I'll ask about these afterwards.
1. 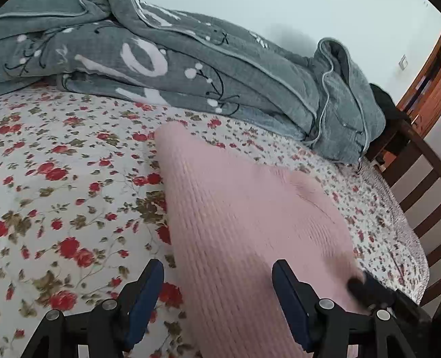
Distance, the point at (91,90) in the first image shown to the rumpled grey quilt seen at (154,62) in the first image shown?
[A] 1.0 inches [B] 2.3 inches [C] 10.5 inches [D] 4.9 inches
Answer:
D
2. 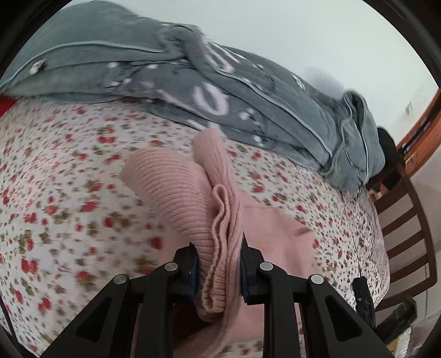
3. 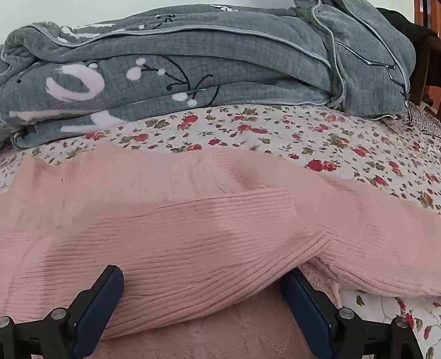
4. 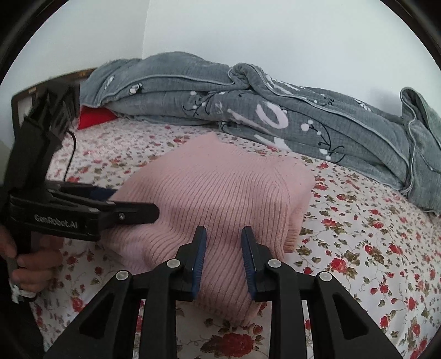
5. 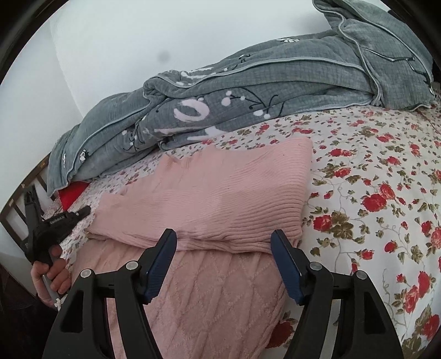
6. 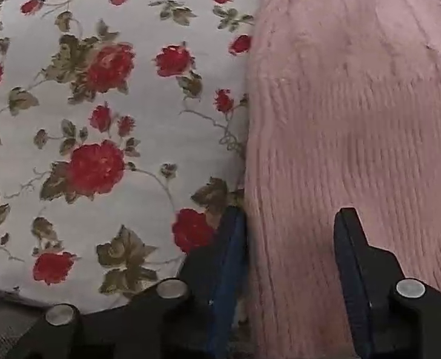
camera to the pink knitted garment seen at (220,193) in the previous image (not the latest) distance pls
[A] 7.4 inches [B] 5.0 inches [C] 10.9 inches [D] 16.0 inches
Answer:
A
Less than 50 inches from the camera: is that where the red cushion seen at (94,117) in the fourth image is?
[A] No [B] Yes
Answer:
B
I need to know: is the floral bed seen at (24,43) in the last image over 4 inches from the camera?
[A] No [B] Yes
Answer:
B
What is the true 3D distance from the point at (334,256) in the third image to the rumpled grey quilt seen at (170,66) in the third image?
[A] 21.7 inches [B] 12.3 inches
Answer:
B
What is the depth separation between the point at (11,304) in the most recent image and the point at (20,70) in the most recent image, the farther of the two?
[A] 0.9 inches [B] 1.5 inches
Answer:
A
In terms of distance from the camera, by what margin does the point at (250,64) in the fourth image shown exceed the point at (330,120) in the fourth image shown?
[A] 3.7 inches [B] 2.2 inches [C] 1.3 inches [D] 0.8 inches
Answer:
A
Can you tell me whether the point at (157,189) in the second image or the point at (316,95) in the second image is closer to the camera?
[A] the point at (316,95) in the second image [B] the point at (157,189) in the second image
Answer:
B
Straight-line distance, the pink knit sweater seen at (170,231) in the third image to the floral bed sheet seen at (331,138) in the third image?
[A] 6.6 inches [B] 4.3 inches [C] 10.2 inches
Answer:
C
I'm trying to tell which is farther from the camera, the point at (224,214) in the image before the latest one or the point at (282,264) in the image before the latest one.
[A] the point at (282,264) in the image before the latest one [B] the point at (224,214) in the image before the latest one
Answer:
B
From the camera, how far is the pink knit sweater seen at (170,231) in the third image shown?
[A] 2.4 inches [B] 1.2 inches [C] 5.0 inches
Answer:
C
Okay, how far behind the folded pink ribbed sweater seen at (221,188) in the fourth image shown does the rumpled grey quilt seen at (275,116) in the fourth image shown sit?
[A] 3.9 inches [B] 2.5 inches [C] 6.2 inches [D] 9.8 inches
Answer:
D
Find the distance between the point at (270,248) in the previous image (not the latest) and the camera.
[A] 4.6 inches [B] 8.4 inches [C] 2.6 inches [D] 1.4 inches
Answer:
A
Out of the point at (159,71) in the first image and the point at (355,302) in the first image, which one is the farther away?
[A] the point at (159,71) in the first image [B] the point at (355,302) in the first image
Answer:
A
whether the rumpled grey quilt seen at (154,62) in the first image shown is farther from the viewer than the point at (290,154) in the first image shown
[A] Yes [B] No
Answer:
B
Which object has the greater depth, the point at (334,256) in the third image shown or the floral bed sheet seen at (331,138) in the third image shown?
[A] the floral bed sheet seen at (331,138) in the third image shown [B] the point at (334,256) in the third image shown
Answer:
A
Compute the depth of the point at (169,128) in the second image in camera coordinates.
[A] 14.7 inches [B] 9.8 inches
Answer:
A
